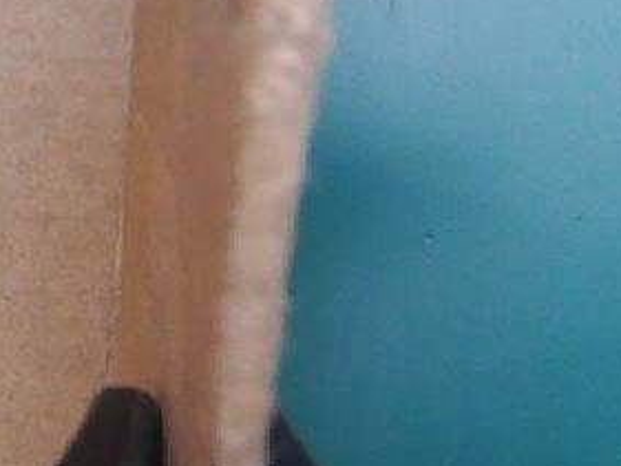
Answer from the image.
The surface at (361, 316) and the surface at (219, 447) sit about 3.0 in from each other.
The surface at (487, 422) and the surface at (162, 445) sit about 3.2 in from each other.
The surface at (542, 177) and the surface at (350, 219) sit about 1.2 in from each other.
From the lens, the surface at (487, 422) is about 7.1 in away.
Measured from the camera, the surface at (542, 177) is 6.9 in away.
Relative to the camera, the surface at (350, 219) sits at a depth of 6.8 in.
